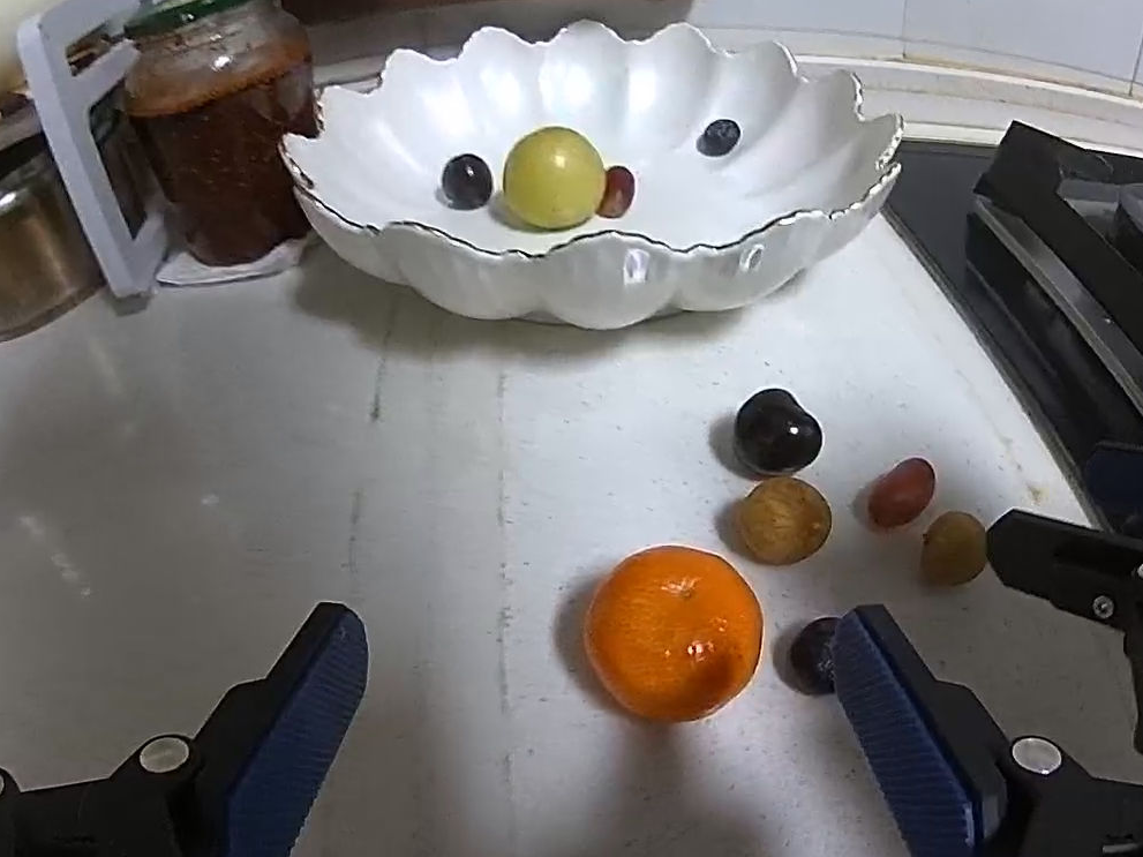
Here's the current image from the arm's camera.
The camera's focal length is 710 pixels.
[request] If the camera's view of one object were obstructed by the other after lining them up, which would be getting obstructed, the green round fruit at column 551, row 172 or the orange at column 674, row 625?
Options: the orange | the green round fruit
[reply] the green round fruit
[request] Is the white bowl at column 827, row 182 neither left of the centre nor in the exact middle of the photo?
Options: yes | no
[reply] yes
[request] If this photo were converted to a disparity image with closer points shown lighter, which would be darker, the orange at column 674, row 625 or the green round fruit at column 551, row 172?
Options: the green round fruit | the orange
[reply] the green round fruit
